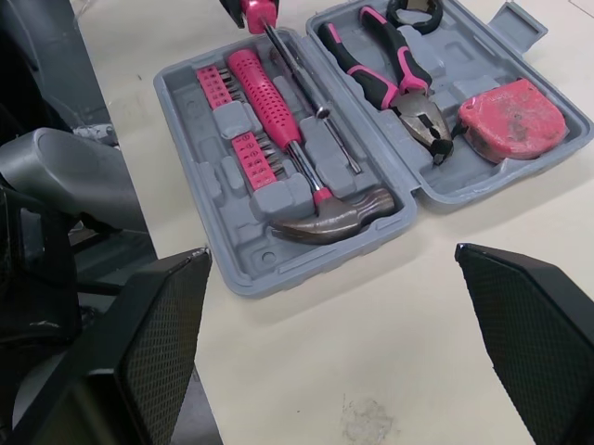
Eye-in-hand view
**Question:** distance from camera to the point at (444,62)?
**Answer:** 28.5 centimetres.

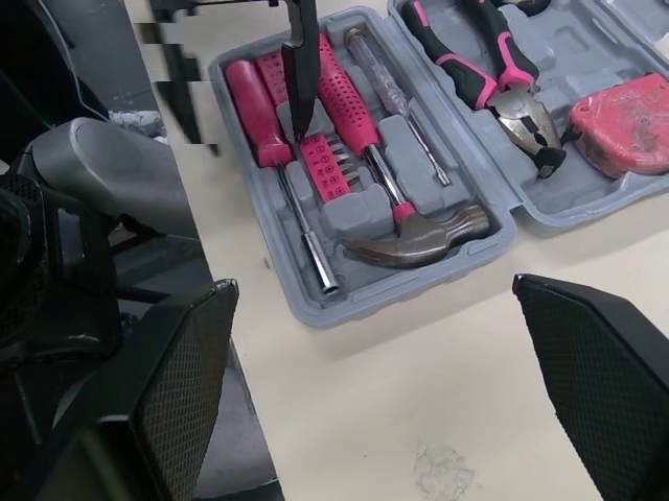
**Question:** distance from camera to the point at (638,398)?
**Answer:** 6.1 centimetres.

